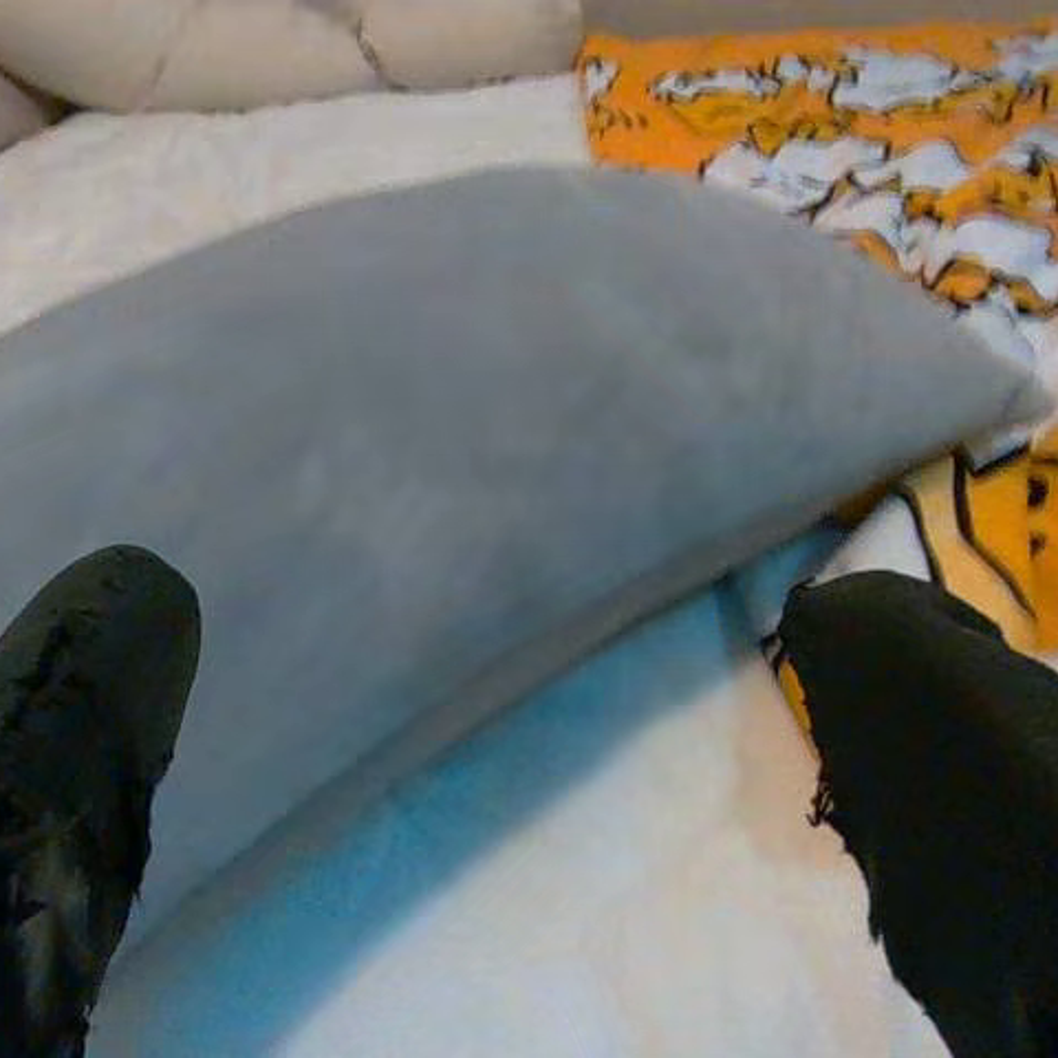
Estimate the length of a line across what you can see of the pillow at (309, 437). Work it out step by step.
Physical size ≈ 16.7 cm
Opposite edges: (194, 249), (482, 718)
Size in pixels = √((482 − 194)² + (718 − 249)²) = 550 px
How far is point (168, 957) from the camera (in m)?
0.270
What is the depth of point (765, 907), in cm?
26.2
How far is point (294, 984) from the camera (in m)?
0.263
